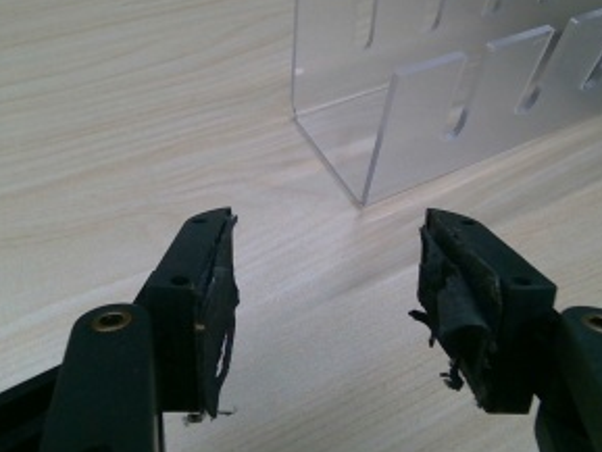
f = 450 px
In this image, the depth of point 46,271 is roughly 0.174 metres.
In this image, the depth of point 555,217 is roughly 0.201 metres.
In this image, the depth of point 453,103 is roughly 0.164 metres.
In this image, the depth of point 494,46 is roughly 0.151 metres.
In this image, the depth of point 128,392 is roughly 0.055 metres.
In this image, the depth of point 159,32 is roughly 0.271 metres.
